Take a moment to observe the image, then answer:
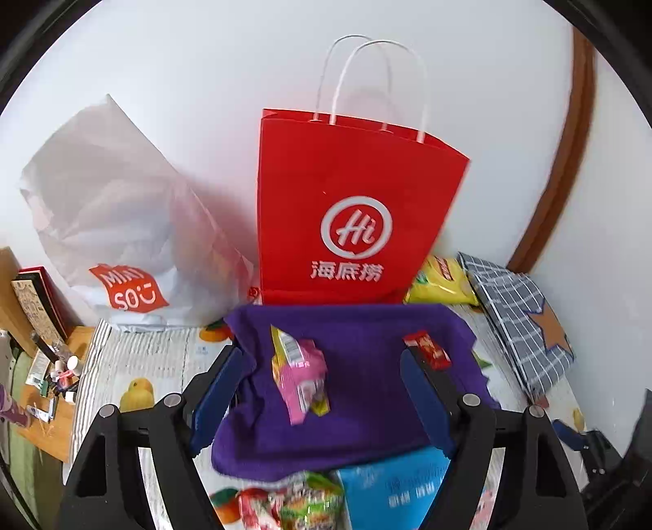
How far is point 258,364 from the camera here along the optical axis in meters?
0.299

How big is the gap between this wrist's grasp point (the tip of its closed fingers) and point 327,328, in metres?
0.225

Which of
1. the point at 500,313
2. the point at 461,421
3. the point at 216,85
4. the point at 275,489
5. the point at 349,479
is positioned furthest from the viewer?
the point at 500,313

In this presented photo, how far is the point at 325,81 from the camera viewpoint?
0.846 feet

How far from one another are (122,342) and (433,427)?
1.302 feet

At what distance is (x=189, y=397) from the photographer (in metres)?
0.070

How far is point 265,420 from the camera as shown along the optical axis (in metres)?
0.250

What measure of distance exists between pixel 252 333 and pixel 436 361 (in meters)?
0.257

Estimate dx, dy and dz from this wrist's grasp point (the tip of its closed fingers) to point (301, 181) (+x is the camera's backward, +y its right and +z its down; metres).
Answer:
(-0.101, -0.020, -0.135)

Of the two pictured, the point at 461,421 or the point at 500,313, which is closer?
the point at 461,421

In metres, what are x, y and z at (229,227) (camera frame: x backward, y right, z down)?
(-0.380, -0.150, -0.091)

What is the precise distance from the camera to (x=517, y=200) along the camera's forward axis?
1.461 ft

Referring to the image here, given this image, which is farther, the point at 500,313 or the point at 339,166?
the point at 500,313

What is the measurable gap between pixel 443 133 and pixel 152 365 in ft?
1.863

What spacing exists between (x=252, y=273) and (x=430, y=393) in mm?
357

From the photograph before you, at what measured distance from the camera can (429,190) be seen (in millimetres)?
250

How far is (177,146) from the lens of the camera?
27.4 cm

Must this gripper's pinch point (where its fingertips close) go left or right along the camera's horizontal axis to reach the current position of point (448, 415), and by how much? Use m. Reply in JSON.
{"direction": "right", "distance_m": 0.039}

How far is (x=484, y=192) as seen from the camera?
42.2 centimetres

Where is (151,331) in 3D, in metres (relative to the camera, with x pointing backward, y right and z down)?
(-0.303, -0.250, 0.071)

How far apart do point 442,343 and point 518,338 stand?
6.55 inches

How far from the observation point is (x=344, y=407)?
0.902ft

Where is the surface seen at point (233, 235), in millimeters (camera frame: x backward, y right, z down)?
(-392, -146, -80)

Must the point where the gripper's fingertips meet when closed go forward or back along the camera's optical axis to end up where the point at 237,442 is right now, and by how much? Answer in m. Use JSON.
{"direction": "forward", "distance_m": 0.071}

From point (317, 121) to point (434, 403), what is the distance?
228mm

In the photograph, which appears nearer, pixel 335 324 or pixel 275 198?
pixel 275 198

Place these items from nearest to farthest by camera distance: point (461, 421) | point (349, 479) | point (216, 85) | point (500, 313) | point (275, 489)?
point (461, 421) → point (349, 479) → point (275, 489) → point (216, 85) → point (500, 313)
